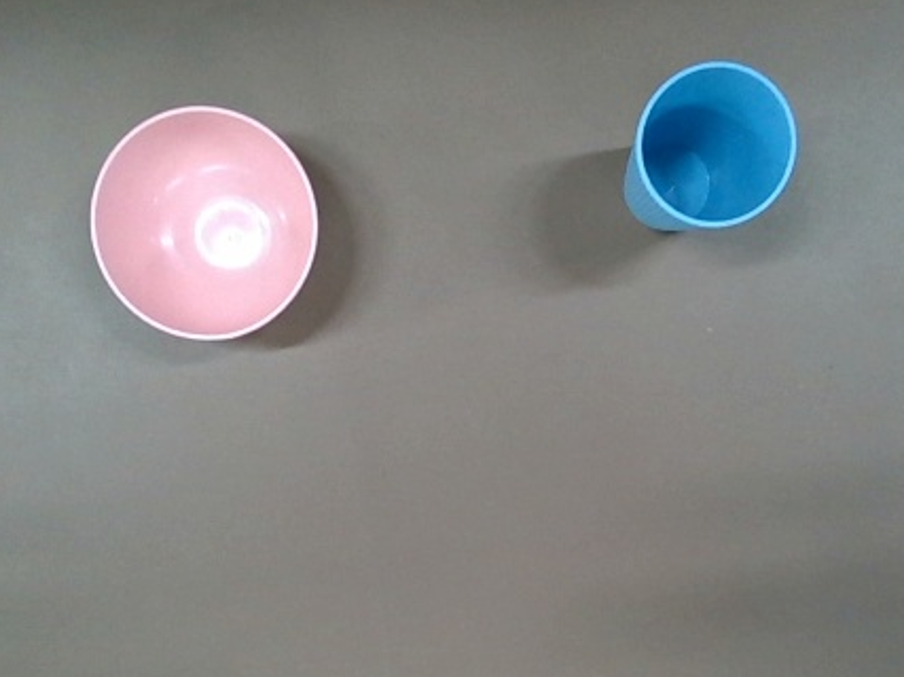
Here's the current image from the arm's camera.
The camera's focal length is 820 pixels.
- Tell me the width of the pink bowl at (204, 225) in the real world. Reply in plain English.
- Side to side, the width of the pink bowl at (204, 225) is about 133 mm.
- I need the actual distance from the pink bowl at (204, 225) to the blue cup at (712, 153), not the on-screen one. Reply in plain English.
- In the real scene, the pink bowl at (204, 225) and the blue cup at (712, 153) are separated by 321 mm, point to point.
